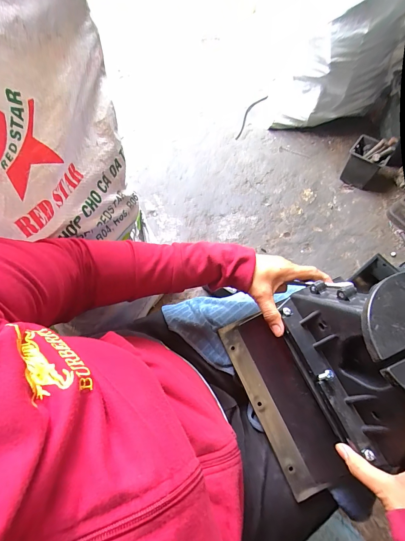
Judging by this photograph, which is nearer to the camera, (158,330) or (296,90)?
(158,330)

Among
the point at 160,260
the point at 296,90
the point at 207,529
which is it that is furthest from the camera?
the point at 296,90

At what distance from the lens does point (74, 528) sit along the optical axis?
0.15 metres

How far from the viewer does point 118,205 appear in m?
0.49

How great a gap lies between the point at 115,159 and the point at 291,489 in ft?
1.75

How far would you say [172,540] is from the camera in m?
0.16

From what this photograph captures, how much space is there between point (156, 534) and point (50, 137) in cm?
39.9

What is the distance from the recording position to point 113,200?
18.60 inches

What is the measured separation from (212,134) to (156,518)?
1468 millimetres

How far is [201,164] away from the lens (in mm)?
1269

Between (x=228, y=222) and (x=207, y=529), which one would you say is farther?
(x=228, y=222)

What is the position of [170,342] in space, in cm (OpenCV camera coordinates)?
(-5.0, 11.3, 45.0)

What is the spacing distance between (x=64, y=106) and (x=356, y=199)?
1136 mm

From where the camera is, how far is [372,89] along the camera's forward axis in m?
1.19

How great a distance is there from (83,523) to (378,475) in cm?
29.9

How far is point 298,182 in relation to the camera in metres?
1.21

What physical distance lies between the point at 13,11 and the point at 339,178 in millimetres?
1204

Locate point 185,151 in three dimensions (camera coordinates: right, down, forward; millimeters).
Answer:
(-78, -542, 1322)

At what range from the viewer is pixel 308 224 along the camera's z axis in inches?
44.17

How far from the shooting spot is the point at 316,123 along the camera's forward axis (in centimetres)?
131.0

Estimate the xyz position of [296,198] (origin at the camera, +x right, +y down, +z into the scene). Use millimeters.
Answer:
(374, -289, 1168)

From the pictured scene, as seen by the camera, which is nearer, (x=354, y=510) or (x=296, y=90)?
(x=354, y=510)

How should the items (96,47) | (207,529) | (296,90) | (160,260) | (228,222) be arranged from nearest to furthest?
(207,529)
(160,260)
(96,47)
(228,222)
(296,90)
